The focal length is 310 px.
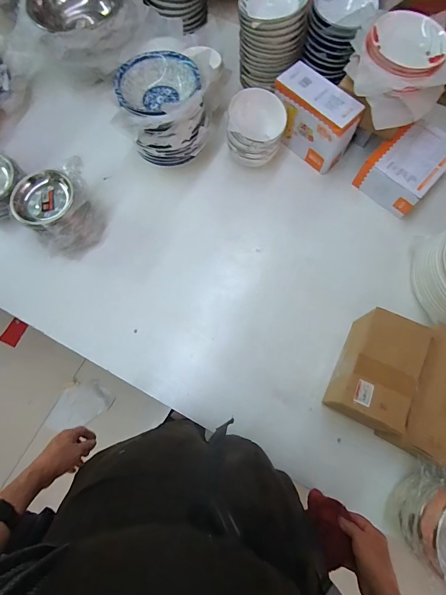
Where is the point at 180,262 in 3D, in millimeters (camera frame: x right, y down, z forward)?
(-119, -97, 870)

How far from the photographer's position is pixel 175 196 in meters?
0.935

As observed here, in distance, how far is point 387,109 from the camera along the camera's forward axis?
0.703m

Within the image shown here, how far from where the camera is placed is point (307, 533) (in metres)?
0.510

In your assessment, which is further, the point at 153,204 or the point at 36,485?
the point at 153,204

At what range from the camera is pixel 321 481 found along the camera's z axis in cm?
71.7

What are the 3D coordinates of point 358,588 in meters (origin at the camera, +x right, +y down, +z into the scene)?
(0.199, 0.426, 0.458)

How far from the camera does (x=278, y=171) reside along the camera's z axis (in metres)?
0.964

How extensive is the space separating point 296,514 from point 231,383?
0.327 metres

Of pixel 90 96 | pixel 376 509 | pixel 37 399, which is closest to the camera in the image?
pixel 376 509

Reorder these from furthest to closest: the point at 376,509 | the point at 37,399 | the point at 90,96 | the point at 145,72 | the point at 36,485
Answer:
the point at 37,399 > the point at 90,96 > the point at 145,72 > the point at 376,509 > the point at 36,485

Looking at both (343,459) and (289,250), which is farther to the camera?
(289,250)

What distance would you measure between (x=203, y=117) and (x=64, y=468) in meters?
0.832

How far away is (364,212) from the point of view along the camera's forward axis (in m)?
0.920

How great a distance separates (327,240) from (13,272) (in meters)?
0.880

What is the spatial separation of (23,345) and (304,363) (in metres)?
1.208

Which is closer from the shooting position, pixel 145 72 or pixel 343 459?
pixel 343 459

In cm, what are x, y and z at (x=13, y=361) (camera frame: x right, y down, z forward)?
(-92.7, 28.1, 138.2)

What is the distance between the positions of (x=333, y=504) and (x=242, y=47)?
1.119 m

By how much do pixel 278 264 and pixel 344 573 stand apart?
0.640m

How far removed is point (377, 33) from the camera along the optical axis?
71.2cm

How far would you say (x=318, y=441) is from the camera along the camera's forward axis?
0.735 m

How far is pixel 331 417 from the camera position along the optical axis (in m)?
0.742
